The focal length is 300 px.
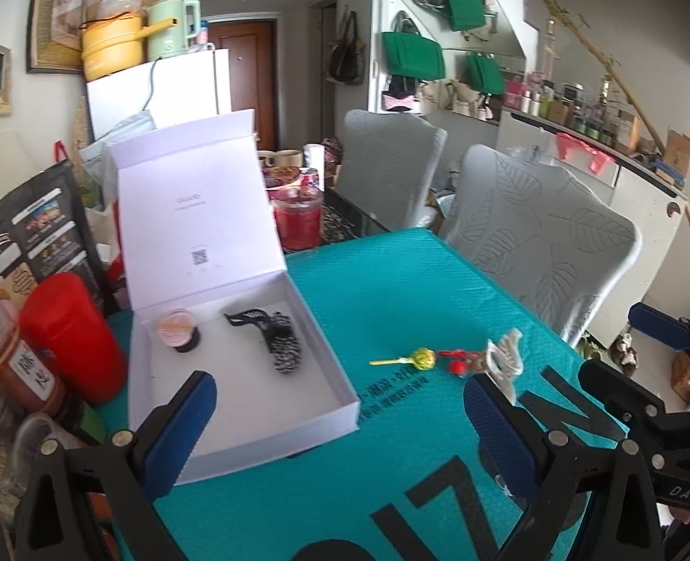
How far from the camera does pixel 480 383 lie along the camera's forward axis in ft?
0.308

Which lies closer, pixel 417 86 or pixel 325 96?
pixel 417 86

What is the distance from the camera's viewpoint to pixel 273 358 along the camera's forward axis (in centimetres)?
35.5

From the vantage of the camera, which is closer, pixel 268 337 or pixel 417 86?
pixel 268 337

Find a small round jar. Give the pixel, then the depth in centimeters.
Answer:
(176, 329), 33.2 centimeters

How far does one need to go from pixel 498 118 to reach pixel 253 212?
2.614m

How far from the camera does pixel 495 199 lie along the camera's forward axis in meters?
0.585

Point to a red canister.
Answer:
(73, 337)

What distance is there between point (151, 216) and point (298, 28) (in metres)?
3.380

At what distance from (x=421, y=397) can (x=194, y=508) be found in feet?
0.903

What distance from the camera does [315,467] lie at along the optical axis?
0.253 metres

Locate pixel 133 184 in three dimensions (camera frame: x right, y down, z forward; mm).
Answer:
(-311, -145, 349)

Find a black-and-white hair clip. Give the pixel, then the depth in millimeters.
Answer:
(269, 337), 341 millimeters

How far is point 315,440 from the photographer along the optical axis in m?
0.264

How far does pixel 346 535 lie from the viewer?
0.650ft

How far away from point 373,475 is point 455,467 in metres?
0.085

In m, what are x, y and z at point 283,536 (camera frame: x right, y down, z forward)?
(-0.053, 0.228, 0.193)

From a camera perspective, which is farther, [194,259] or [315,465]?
[194,259]

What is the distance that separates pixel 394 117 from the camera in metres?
0.905

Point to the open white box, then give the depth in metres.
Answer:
(339,385), 0.298 metres

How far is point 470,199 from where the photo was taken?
0.622 m
